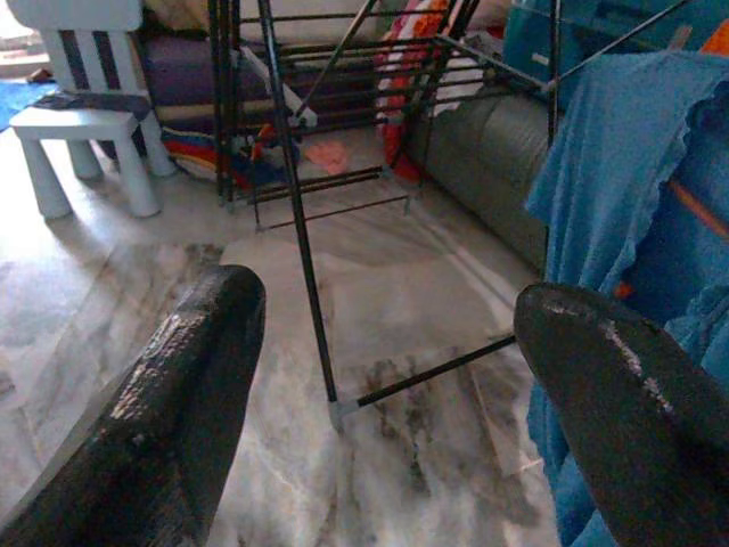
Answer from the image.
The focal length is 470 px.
Judge whether the spot at column 267, row 398 lies more than 50 cm away from the camera. yes
I'm trying to figure out how much farther back the spot at column 491, row 81 is than the spot at column 259, row 492. Any idea? 33.9 cm
distance camera the spot at column 568, row 275 45.9 cm
Judge whether the spot at column 630, row 184 lies more than 20 cm away from the camera. yes
Could you work out the distance between the spot at column 491, row 81 and the spot at column 259, row 492? 101.4 cm
Quick one: depth of the spot at column 641, row 64? 37.9 cm
dist the spot at column 267, row 398 to the spot at column 706, row 471? 91.7 cm
